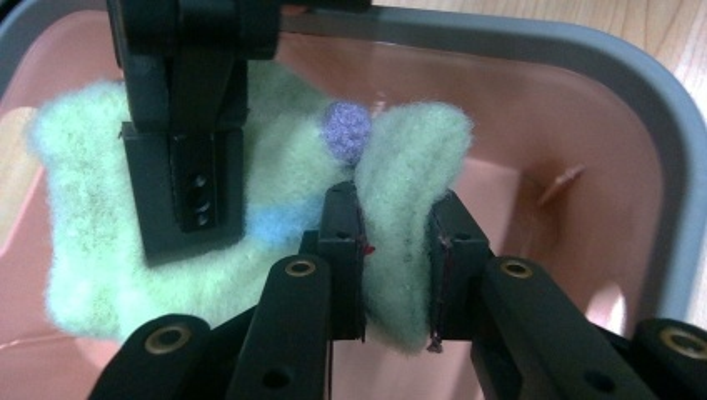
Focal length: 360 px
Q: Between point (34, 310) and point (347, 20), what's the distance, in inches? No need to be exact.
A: roughly 9 in
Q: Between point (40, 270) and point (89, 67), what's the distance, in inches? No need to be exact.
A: roughly 5 in
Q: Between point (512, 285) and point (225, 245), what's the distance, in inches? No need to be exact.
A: roughly 3 in
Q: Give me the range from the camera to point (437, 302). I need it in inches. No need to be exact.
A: roughly 3 in
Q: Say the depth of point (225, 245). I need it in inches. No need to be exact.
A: roughly 4 in
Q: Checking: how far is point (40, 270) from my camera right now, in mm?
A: roughly 202 mm
